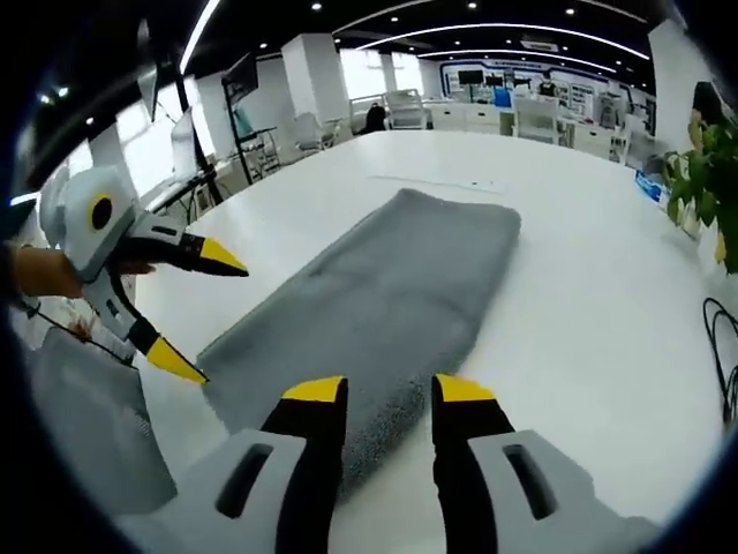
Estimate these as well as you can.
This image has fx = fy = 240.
**What's the depth of the surface at (250, 423) in this frame? No need to be exact. Write numbers in words.**
Thirteen centimetres

**What's the depth of the surface at (220, 381) in this frame? No need to be exact. Write numbers in words.**
Sixteen centimetres

**What's the depth of the surface at (302, 394) in this frame? No need to be exact. Write numbers in words.**
Nine centimetres

**What's the depth of the surface at (219, 169) in this frame? No need to be exact. Write numbers in words.**
One hundred seventy-two centimetres

**What's the depth of the surface at (486, 119) in this frame? No need to be exact. Write numbers in words.**
Two hundred two centimetres

